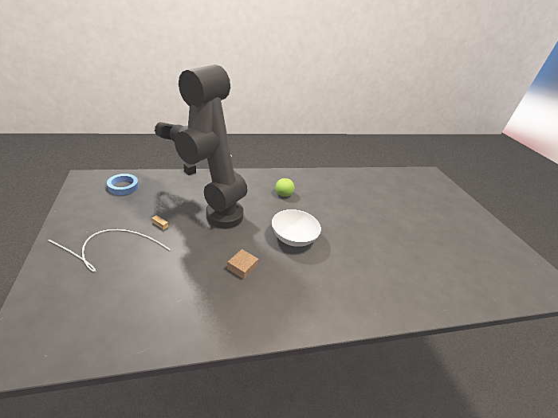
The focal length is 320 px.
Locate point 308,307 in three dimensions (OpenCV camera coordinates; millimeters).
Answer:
(76, 261, 845)

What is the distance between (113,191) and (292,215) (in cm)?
63.3

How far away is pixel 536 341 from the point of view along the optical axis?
1.966 m

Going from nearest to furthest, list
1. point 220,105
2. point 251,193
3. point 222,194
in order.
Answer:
point 220,105, point 222,194, point 251,193

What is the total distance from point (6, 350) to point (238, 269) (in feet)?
1.757

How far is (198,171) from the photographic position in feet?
4.243

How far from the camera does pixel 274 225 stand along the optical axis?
1.042 m

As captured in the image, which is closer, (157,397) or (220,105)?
(220,105)

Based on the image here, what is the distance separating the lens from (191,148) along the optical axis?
86.4cm

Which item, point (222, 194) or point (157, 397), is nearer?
point (222, 194)

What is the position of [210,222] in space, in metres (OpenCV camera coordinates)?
(-0.227, 0.044, 1.040)

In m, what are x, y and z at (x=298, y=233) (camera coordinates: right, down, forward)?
(0.064, 0.082, 1.069)

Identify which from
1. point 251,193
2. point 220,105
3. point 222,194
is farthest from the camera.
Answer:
point 251,193

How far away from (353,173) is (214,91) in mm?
809

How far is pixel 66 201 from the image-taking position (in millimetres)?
1035

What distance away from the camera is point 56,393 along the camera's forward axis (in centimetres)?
135.5

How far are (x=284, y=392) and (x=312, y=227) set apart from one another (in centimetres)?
93.1

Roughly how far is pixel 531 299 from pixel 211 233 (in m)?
0.992

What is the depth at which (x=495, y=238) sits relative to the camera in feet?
3.972

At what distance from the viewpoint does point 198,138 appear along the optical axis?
85.4 centimetres

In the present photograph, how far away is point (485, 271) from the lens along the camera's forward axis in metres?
1.060

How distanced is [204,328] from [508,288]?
36.38 inches

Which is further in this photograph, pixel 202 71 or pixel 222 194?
pixel 222 194
